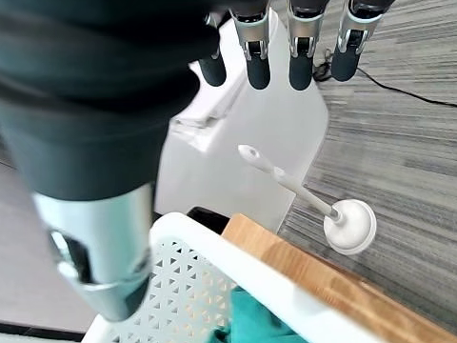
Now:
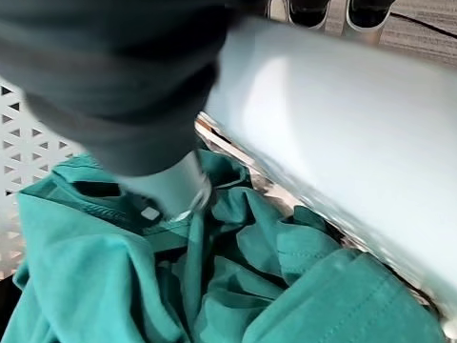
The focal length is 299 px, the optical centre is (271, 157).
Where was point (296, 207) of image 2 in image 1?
out of view
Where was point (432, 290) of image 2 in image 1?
out of view
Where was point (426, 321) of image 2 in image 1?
out of view
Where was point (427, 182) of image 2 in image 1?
out of view
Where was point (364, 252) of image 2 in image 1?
out of view
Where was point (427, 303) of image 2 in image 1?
out of view
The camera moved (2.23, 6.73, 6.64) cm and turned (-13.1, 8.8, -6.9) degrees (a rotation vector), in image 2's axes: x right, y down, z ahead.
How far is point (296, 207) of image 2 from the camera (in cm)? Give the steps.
In image 1: out of view, so can't triangulate
Depth ≈ 12.0 cm
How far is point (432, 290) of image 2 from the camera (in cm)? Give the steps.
In image 1: out of view, so can't triangulate
Depth ≈ 7.0 cm
